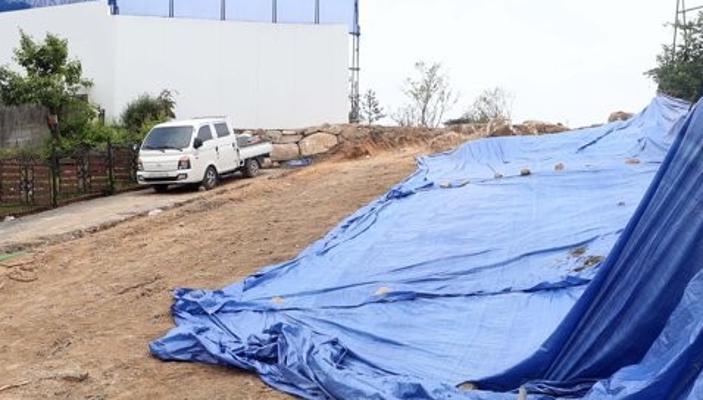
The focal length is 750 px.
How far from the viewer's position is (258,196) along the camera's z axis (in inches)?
565

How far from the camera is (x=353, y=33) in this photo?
2349 centimetres

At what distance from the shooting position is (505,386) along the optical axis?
461 cm

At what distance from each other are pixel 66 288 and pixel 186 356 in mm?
3517

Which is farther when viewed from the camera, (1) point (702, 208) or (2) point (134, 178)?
(2) point (134, 178)

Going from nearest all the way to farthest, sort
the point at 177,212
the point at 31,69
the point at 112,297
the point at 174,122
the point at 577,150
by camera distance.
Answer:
the point at 112,297 → the point at 577,150 → the point at 177,212 → the point at 174,122 → the point at 31,69

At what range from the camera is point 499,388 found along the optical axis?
463cm

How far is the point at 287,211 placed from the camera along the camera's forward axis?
1182cm

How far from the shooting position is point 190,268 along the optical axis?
9253 mm

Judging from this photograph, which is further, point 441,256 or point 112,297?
point 112,297

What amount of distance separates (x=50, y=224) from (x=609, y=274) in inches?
489

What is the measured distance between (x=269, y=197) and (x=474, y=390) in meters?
9.36

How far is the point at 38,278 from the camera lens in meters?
10.0

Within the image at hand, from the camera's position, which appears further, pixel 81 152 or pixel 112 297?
pixel 81 152

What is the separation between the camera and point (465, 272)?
672 cm

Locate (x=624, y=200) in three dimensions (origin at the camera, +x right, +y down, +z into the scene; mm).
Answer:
(2846, 5, 7516)

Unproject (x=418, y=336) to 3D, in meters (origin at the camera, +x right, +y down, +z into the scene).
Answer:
(0.53, 1.05, 5.78)

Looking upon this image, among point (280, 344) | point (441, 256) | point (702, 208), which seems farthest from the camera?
point (441, 256)

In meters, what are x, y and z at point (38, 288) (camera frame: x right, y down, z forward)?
(-3.49, 1.04, 9.50)

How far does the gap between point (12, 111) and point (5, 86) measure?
184 centimetres

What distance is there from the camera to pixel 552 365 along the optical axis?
14.6ft

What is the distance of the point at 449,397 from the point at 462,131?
15.2 metres

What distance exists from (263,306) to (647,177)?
176 inches
